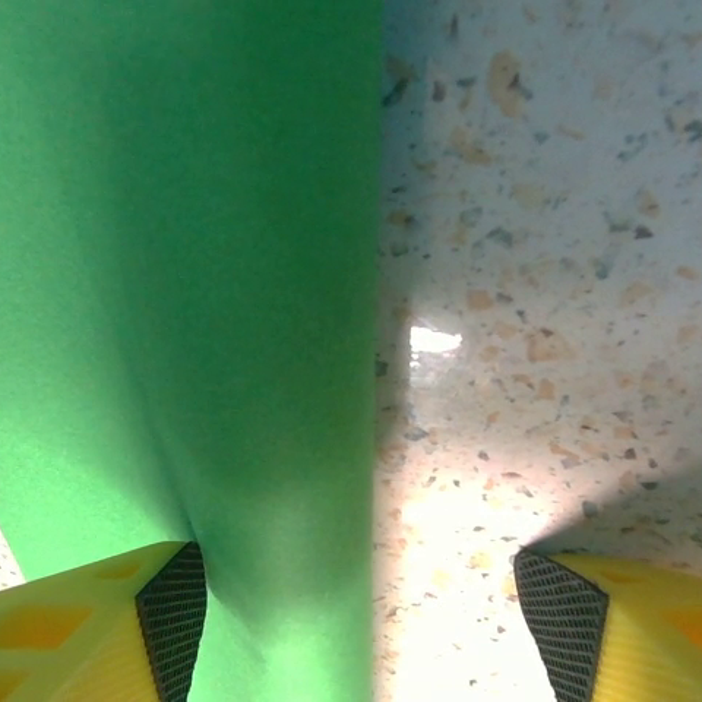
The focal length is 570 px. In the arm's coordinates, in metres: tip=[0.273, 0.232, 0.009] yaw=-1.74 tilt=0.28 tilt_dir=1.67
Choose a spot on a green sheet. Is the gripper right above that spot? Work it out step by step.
Green sheet: at (135, 183)
Spot straight below the gripper: (375, 557)
Gap right in the image ≈ -0.029 m
Gap up in the image ≈ 0.060 m
Image right, in the arm's axes = (cos(yaw), sin(yaw)) = (cos(-1.74), sin(-1.74)) = (-0.168, -0.986)
Image up, in the arm's axes = (-sin(yaw), cos(yaw)) = (0.986, -0.168)
Move = gap right × image right + gap up × image up = -0.029 × (-0.168, -0.986) + 0.060 × (0.986, -0.168) = (0.064, 0.019) m
Target = tip + move = (0.273, 0.232) + (0.064, 0.019) = (0.337, 0.251) m
Distance to move = √(0.064² + 0.019²) = 0.067 m
Lined up (within 0.02 m)? 0.067 ≥ 0.02, so no
